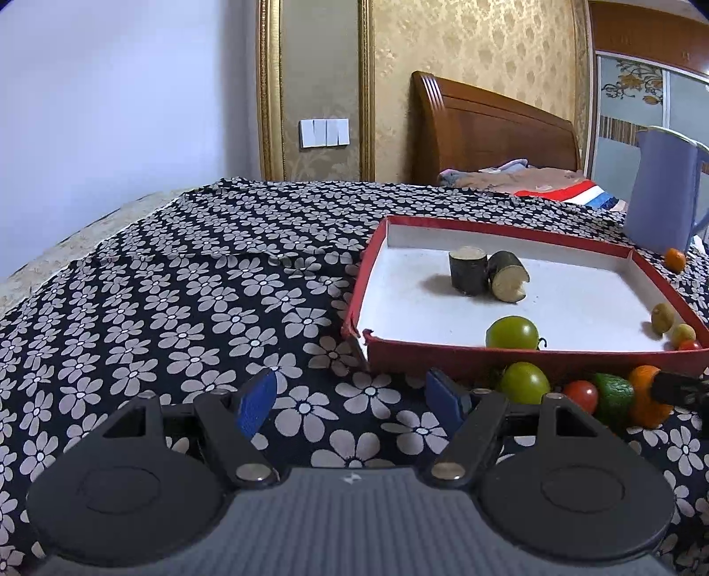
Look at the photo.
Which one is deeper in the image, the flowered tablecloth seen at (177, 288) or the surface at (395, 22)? Looks like the surface at (395, 22).
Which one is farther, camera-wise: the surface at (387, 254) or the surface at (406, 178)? I think the surface at (406, 178).
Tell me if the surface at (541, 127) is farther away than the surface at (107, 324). yes
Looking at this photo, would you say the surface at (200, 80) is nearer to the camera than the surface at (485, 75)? yes
